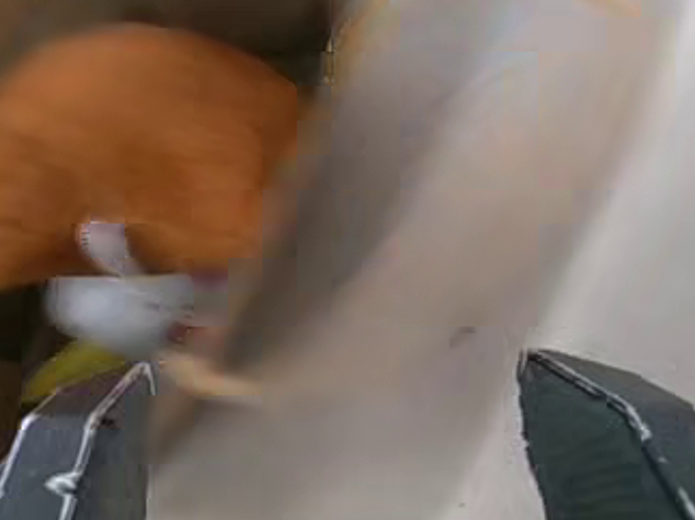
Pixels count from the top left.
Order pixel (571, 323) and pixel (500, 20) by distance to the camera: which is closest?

pixel (571, 323)

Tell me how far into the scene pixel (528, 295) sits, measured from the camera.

0.203 metres

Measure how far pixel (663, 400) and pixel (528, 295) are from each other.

0.125 metres

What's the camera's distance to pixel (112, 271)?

0.246 metres

